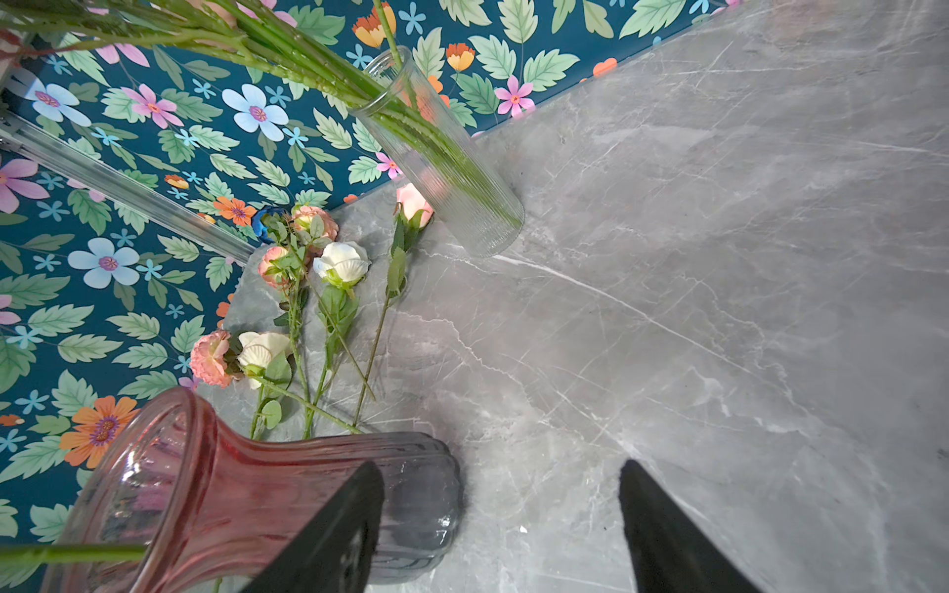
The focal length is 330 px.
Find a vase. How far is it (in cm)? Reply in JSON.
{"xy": [426, 145], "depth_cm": 29.7}
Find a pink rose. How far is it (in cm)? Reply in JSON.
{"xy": [209, 351], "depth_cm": 50.1}
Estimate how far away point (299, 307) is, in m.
0.545
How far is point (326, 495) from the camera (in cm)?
19.0
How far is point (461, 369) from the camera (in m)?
0.356
